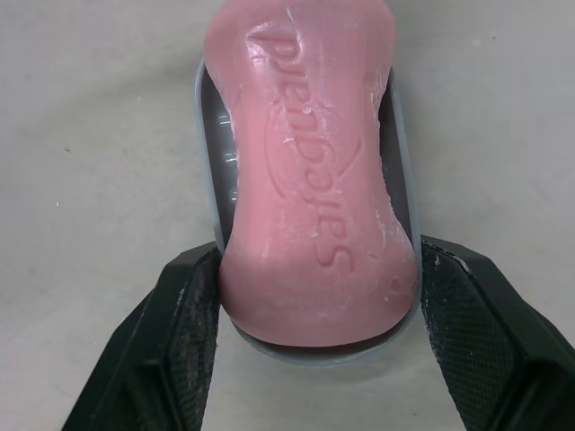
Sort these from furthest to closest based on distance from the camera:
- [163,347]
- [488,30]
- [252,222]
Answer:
[488,30] → [252,222] → [163,347]

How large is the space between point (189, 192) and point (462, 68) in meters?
0.11

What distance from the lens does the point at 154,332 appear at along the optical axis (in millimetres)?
62

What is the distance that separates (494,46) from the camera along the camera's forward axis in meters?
0.12

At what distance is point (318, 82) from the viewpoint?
8.2 cm

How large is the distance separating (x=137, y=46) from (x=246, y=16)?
71 millimetres

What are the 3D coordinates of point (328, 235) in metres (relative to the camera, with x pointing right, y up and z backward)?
(0.009, -0.005, -0.079)

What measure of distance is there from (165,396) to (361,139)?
0.218 ft

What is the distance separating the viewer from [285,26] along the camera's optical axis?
0.08 meters

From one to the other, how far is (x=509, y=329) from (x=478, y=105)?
90 mm

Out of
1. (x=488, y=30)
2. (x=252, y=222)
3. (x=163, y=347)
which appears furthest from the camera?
(x=488, y=30)

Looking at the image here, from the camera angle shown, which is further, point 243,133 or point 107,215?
point 107,215

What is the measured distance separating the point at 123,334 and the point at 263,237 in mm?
34

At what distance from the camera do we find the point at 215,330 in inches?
3.62

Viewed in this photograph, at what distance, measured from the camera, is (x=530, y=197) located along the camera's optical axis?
0.401 ft

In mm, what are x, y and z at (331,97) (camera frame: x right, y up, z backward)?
(10, 27, -82)

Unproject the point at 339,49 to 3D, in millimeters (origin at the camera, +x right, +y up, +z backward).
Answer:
(12, 39, -83)

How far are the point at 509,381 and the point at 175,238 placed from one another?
0.11m

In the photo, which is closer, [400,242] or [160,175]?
[400,242]

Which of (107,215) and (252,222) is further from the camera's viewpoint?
(107,215)

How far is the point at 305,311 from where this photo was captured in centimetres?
8.1

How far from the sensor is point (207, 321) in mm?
85

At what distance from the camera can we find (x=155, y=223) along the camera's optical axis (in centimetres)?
12.9
